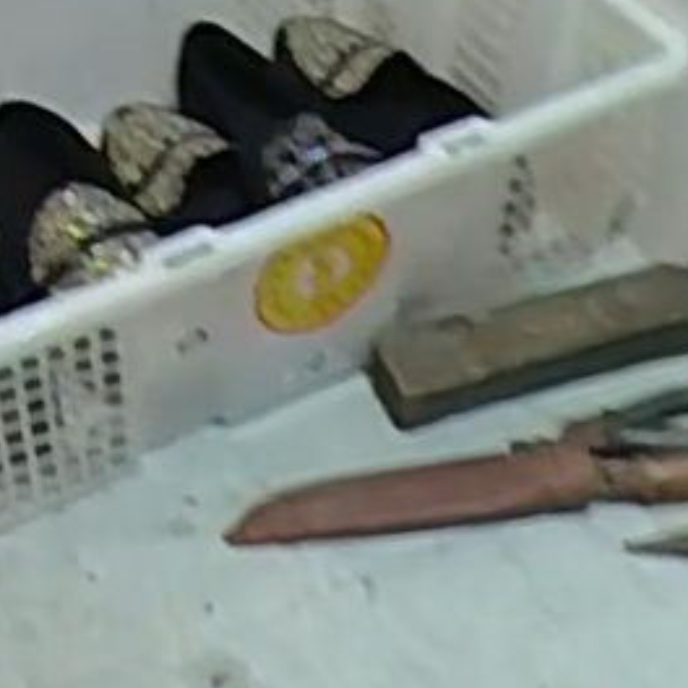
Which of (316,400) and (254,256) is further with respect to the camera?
(316,400)

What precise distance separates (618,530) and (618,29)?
11.40 inches

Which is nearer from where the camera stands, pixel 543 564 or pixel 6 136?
pixel 543 564

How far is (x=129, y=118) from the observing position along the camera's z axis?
102.4 centimetres

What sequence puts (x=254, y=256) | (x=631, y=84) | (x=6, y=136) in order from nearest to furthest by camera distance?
(x=254, y=256) → (x=631, y=84) → (x=6, y=136)

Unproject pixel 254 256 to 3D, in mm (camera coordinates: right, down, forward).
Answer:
(-45, -43, 808)

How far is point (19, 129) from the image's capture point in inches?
39.69

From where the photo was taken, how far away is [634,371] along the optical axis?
0.939m

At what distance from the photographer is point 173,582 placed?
0.851m

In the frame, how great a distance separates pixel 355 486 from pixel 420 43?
357 millimetres

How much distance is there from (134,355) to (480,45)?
14.69 inches

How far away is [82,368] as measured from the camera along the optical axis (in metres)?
0.803

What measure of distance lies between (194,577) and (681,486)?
264mm

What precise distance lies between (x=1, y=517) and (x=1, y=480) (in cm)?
3.0

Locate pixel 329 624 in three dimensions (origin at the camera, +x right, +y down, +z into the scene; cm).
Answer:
(-0.8, 14.3, 83.4)

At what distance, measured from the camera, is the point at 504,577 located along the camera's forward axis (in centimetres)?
84.8

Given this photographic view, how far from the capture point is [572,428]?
35.81 inches

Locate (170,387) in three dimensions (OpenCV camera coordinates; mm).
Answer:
(-92, 23, 866)

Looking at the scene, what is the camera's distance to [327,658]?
2.692 feet

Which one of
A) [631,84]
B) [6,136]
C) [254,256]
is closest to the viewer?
[254,256]

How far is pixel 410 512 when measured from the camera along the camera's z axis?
87.0 cm

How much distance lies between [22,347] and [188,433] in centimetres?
16.3
